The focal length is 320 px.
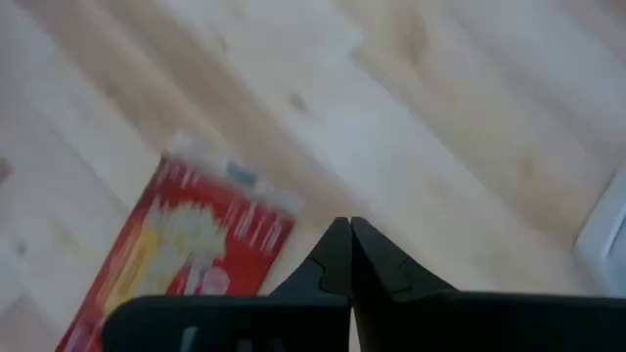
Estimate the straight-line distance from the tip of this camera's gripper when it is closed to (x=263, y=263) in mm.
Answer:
123

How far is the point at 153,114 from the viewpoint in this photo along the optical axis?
0.772 ft

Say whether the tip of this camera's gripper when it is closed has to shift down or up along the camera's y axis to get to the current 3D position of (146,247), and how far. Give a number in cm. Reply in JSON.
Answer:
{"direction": "down", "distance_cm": 3.2}

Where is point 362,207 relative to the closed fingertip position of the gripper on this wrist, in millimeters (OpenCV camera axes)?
(23, 3, 110)

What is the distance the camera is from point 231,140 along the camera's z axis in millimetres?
230

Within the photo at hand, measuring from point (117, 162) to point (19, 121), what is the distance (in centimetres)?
8.8

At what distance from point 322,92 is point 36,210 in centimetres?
23.0

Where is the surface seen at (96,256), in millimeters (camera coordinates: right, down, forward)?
(-158, 58, 226)

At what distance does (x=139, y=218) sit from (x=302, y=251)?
0.392 ft

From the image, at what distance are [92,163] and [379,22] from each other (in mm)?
239

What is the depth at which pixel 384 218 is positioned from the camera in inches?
8.56

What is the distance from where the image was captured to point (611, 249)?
0.675 feet

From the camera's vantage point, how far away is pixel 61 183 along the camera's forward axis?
0.767 feet

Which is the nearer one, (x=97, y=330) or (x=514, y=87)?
(x=97, y=330)

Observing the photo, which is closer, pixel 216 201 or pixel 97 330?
pixel 97 330

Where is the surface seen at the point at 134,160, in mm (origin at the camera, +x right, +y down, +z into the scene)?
(-133, -12, 232)

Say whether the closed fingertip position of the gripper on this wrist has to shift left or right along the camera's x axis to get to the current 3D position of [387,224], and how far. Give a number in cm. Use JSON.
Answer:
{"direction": "right", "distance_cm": 4.0}

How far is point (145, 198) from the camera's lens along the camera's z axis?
0.23 metres

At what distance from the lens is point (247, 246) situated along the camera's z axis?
0.22 metres

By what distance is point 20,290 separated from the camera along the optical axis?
226 mm

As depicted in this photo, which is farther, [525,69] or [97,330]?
[525,69]

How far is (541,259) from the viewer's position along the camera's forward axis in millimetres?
208

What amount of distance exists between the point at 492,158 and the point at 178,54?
0.796 ft

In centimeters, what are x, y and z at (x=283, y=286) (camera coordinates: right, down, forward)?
(-0.6, 2.1, 6.1)

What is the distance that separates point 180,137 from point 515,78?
246 mm
